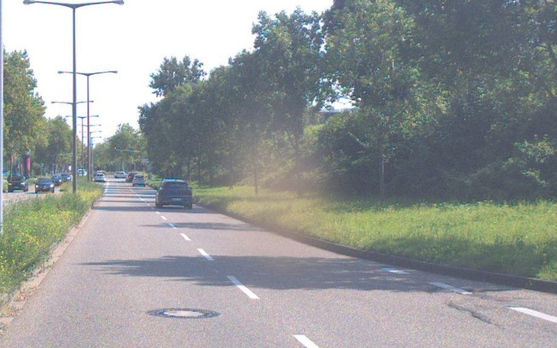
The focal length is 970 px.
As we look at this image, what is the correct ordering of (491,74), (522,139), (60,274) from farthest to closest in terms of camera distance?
(522,139) → (491,74) → (60,274)

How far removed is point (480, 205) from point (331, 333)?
18.8 m

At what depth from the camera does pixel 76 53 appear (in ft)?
164

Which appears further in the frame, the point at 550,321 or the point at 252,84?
the point at 252,84

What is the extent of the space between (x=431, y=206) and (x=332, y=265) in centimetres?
1485

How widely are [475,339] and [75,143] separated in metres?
42.0

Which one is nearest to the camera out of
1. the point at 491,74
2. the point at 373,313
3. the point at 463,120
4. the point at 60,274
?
the point at 373,313

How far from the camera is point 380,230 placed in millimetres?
23662

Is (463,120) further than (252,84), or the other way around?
(252,84)

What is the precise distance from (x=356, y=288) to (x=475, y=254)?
4.12 m

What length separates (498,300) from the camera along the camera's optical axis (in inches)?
518

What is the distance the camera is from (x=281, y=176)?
2731 inches

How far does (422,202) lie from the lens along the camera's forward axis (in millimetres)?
32104

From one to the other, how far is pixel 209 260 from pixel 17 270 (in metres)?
6.55

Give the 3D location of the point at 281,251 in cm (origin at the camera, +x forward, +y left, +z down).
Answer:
(2126, -5, 162)

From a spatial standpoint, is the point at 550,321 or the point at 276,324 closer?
the point at 276,324

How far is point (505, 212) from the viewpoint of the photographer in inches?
1004

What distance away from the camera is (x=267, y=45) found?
1904 inches

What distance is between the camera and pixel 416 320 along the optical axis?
11163mm

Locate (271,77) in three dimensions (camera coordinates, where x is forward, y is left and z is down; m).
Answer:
(47.35, 0.36, -4.49)

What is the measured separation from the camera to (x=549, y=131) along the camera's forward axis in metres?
32.6

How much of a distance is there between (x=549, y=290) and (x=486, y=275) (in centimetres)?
151

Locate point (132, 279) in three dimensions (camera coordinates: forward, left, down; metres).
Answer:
(14.50, 2.20, 1.53)
